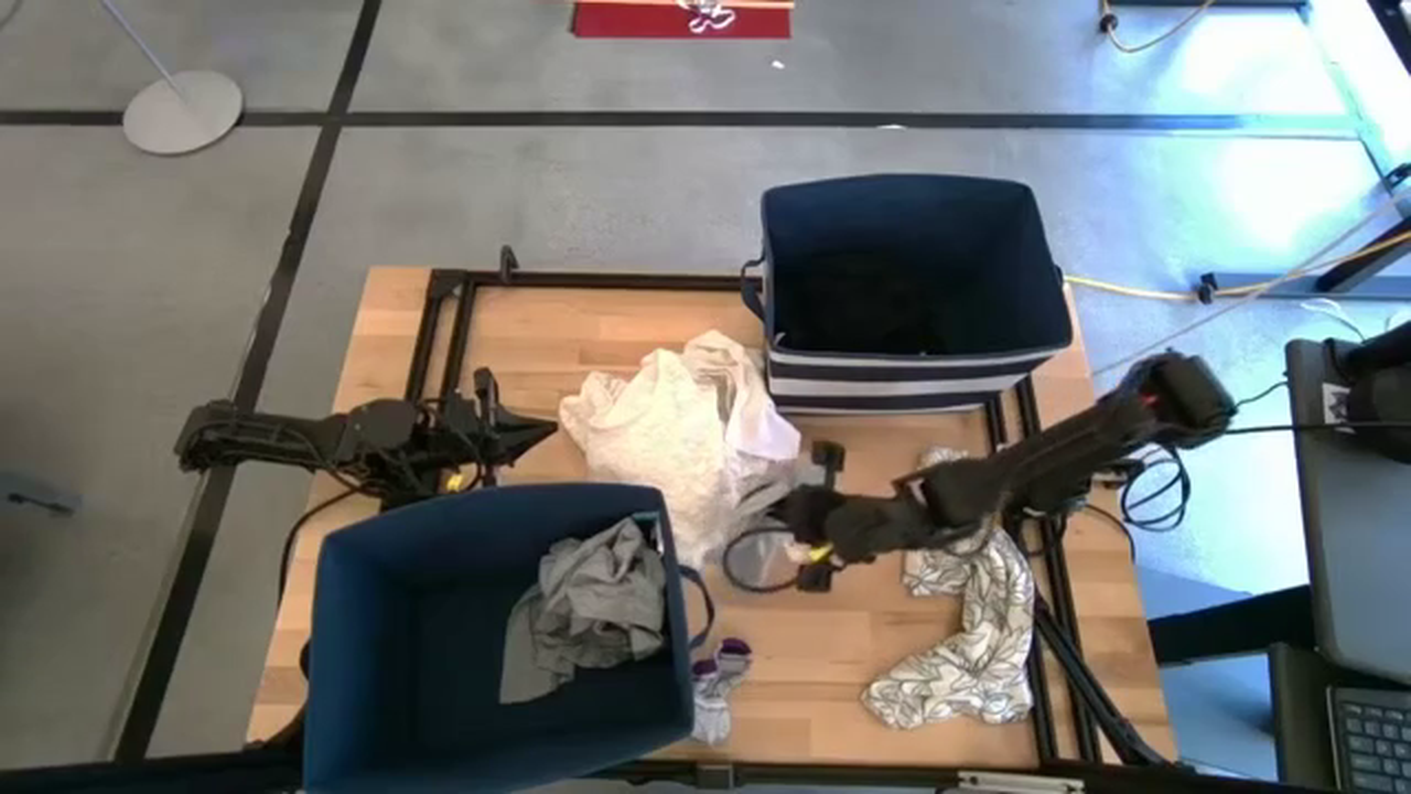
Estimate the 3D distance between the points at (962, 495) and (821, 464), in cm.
17.1
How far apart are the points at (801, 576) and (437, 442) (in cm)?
46.4
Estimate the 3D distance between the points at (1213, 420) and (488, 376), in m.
0.794
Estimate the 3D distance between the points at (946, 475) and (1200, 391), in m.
0.250
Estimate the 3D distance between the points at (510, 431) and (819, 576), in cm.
41.7
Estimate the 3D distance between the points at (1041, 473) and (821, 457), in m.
0.241
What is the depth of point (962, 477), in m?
0.729
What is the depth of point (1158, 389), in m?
0.704
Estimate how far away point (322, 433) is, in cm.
86.3
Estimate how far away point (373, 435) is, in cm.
77.6
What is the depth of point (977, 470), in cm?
72.4
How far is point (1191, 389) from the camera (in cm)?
68.1
